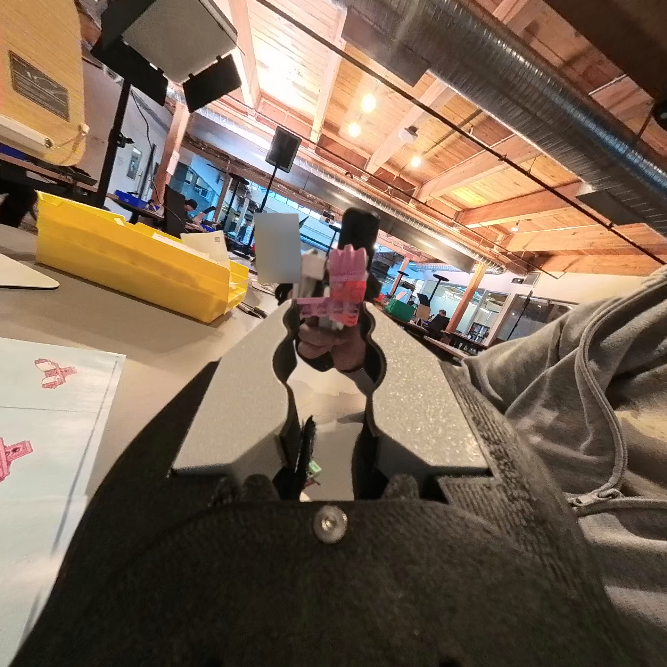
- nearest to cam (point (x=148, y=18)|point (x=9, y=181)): Point (x=148, y=18)
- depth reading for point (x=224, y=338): 45 centimeters
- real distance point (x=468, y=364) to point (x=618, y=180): 337 centimeters
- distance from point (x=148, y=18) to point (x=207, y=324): 77 centimeters
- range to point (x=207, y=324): 48 centimeters
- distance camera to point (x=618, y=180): 247 centimeters
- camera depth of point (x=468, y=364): 44 centimeters
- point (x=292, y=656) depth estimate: 4 centimeters
